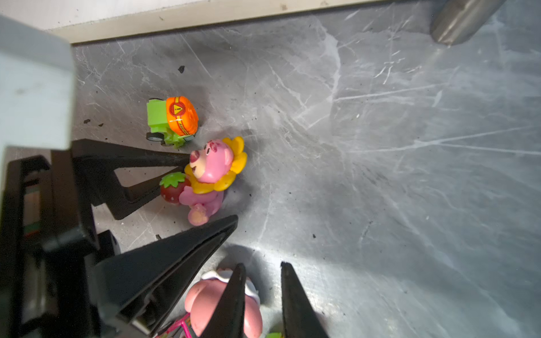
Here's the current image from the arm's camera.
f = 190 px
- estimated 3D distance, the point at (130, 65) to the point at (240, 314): 25.9 centimetres
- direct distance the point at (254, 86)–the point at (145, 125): 12.5 centimetres
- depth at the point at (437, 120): 13.1 centimetres
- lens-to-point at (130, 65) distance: 21.0 centimetres
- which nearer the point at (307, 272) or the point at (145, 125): the point at (307, 272)
